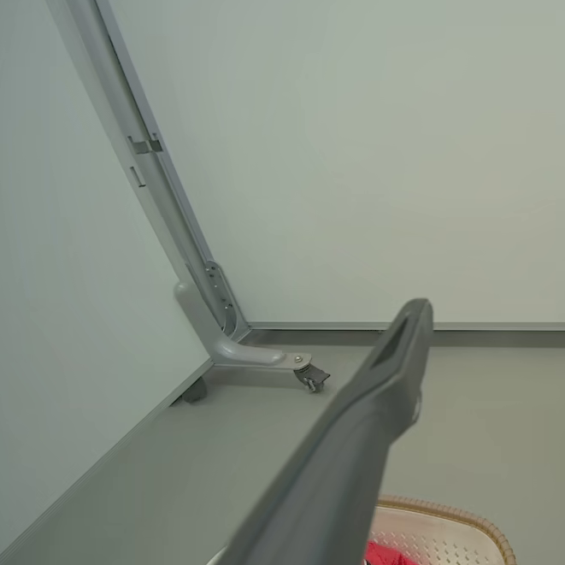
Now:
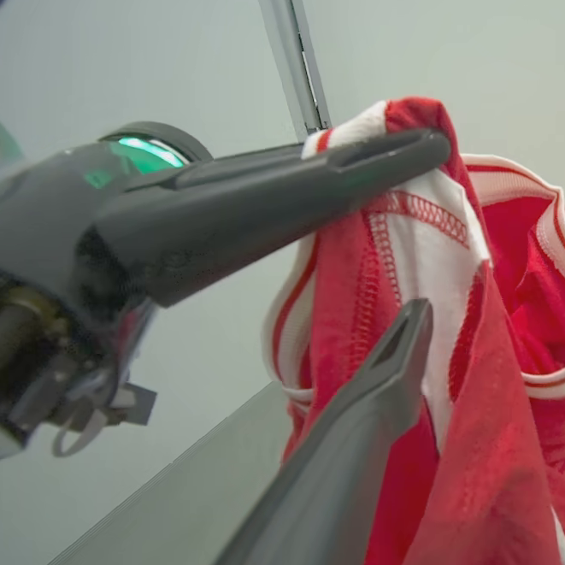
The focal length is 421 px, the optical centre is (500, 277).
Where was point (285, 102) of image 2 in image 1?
[99, 115]
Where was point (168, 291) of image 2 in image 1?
moved
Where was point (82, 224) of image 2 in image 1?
moved
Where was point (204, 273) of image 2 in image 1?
moved
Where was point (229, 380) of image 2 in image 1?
[68, 446]
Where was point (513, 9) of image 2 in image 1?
[353, 3]
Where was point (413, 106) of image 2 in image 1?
moved
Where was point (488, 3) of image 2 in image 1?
out of view
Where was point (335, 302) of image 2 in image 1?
moved
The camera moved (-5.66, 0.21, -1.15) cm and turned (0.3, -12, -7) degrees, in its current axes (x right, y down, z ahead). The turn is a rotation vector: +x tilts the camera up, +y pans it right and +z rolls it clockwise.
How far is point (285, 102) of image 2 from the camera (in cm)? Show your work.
In image 1: (99, 115)
Lens distortion: too large to triangulate
Depth ~ 75.1 cm
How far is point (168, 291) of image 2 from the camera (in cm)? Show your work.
In image 1: it moved, so can't triangulate
Depth ~ 10.2 cm
